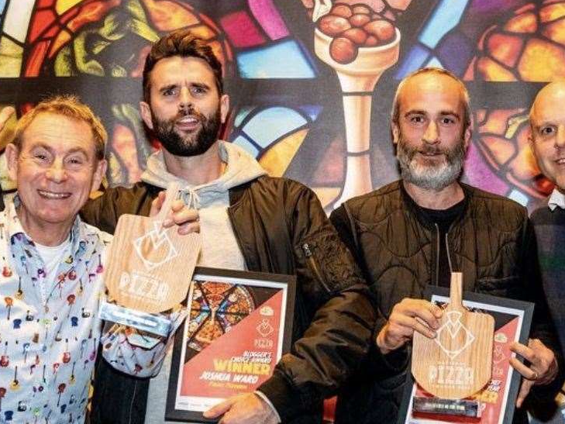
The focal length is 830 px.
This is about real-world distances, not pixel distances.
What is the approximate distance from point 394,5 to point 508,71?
0.50 m

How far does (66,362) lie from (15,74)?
1.69m

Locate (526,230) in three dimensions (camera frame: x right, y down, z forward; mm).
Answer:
(776, 58, 2583)

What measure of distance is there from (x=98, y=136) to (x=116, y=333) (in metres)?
0.53

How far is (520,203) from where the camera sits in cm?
285

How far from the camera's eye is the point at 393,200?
103 inches

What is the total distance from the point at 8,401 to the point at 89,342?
229 mm

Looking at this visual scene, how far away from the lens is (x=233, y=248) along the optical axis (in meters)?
2.42

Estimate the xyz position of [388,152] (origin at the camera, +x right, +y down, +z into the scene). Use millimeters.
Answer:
(412, -231, 3198)

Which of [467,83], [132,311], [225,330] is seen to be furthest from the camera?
[467,83]

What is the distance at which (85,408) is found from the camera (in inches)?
86.7

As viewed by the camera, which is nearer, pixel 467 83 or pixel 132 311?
pixel 132 311

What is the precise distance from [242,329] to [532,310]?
2.72 ft

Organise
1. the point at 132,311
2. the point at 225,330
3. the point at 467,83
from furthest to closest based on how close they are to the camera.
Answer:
the point at 467,83, the point at 225,330, the point at 132,311

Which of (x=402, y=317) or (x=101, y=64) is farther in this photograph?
(x=101, y=64)

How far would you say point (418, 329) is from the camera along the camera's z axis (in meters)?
2.23

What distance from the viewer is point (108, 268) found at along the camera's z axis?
6.47ft

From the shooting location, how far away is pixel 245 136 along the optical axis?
326 centimetres

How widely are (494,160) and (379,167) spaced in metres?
0.45

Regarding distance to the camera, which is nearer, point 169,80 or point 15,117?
point 169,80

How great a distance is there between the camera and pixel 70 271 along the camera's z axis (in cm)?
211

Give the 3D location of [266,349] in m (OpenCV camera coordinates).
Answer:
(-0.04, 0.38, 2.27)

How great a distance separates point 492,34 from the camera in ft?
10.3
